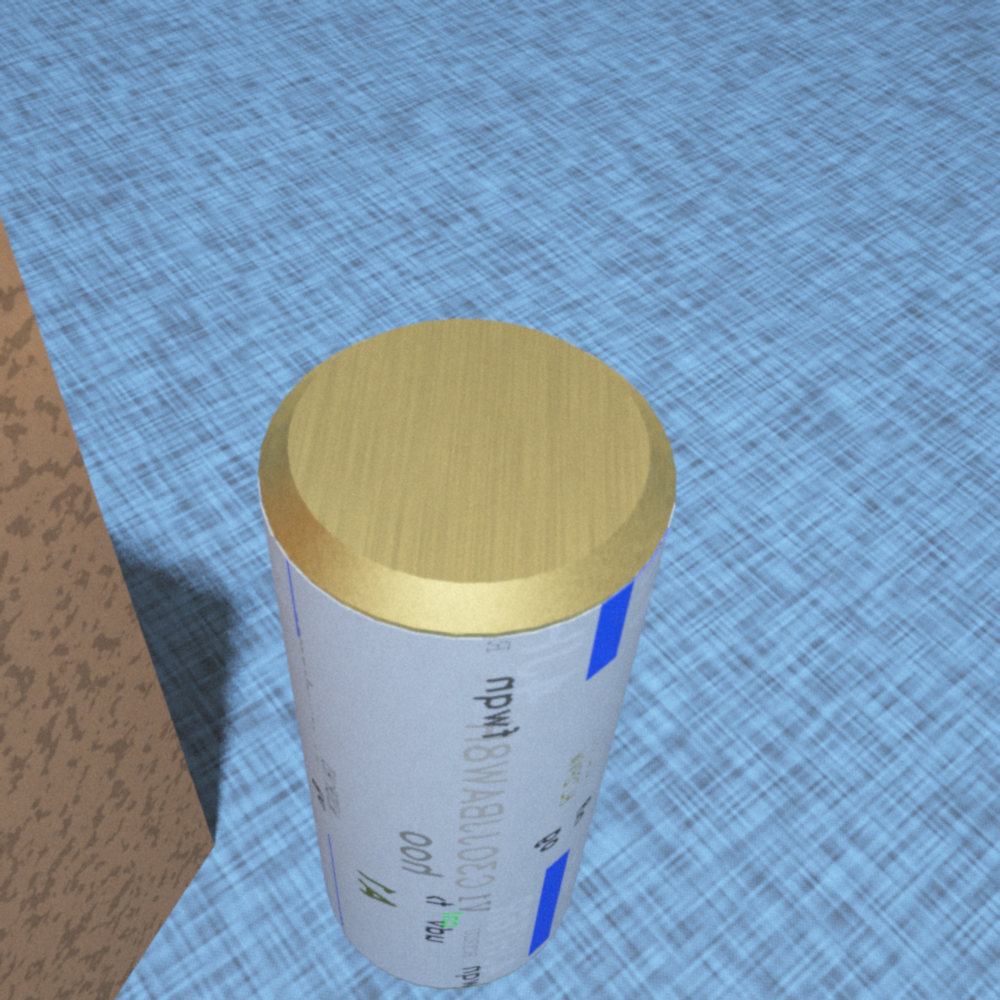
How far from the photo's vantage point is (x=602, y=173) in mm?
415

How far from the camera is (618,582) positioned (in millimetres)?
132

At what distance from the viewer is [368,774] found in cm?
16.0

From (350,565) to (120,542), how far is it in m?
0.185

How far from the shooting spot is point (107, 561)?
0.537 ft

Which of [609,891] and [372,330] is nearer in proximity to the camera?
[609,891]

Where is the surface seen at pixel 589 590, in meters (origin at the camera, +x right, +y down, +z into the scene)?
(0.010, 0.010, 0.130)

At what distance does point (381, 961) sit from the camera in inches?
8.68

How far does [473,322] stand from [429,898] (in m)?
0.096

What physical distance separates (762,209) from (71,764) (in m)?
0.316

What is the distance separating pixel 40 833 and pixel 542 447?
10.0 cm

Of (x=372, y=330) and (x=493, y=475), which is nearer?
(x=493, y=475)

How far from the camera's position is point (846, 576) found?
300mm

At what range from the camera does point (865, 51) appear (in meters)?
0.484

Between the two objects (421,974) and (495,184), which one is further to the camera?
(495,184)

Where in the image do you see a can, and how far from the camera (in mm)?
(460, 625), 127 mm

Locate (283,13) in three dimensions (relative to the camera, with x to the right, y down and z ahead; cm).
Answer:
(-9.2, -20.6, 47.9)

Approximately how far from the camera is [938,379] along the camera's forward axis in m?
0.352
